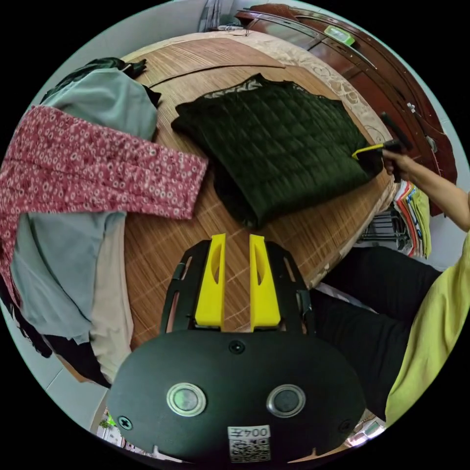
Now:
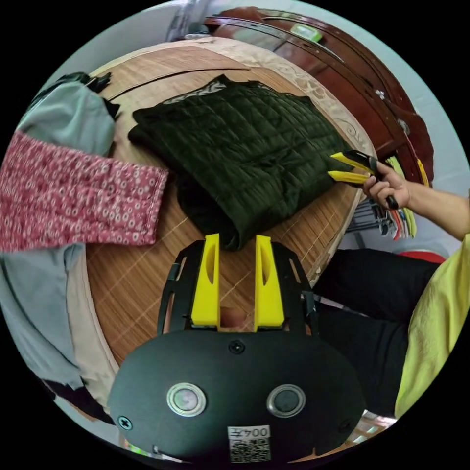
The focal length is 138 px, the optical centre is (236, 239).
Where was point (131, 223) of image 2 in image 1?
[174, 200]
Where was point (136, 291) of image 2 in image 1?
[168, 256]
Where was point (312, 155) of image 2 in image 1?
[336, 159]
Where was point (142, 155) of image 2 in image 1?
[185, 144]
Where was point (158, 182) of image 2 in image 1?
[199, 169]
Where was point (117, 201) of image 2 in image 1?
[163, 181]
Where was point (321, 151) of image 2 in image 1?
[346, 156]
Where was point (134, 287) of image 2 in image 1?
[167, 253]
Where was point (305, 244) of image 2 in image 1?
[319, 240]
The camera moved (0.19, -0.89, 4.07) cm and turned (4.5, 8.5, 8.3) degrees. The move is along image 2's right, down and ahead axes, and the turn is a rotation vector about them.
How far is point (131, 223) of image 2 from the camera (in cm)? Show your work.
Match in image 1: (174, 200)
Lens distortion: too large to triangulate
Depth by eye: about 15.2 cm
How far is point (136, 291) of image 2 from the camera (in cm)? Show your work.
Match in image 1: (168, 256)
Lens distortion: too large to triangulate
Depth by eye: about 16.7 cm
